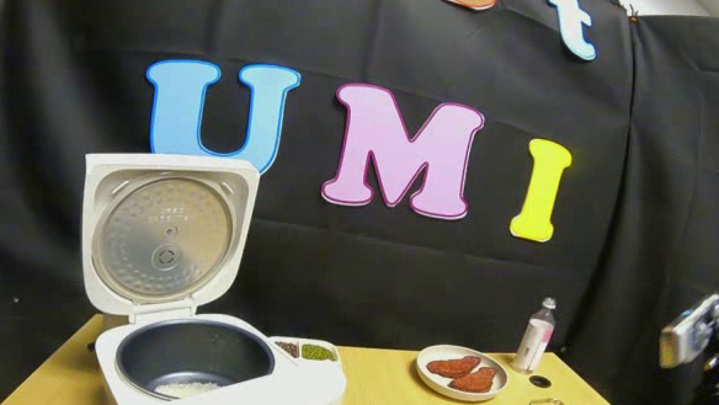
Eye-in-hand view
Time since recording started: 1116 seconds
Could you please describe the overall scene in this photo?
An open white rice cooker with some rice inside stands on a table, near a divided dish, a plate with two reddish-brown pieces of food and a small bottle. Behind the table hangs a dark backdrop decorated with large colourful letters, including a blue U, a pink M and a yellow I.
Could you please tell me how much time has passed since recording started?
It has been 1116 seconds since recording started.
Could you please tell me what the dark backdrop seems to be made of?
Fabric, by the look of it.
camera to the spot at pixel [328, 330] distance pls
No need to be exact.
0.91 m
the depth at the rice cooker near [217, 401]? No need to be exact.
0.31 m
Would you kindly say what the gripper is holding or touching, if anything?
The gripper doesn't appear to be holding or touching anything in view.
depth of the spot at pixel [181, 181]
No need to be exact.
0.47 m
